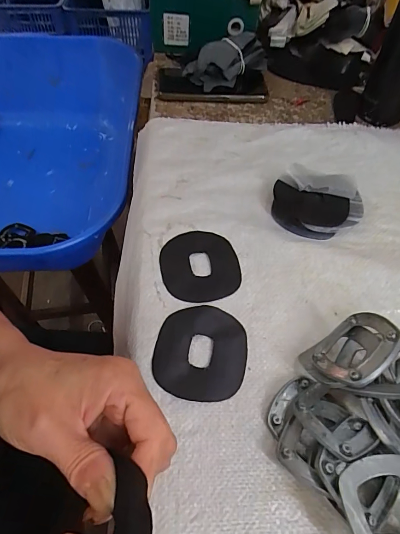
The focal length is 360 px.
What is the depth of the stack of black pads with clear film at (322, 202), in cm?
39.3
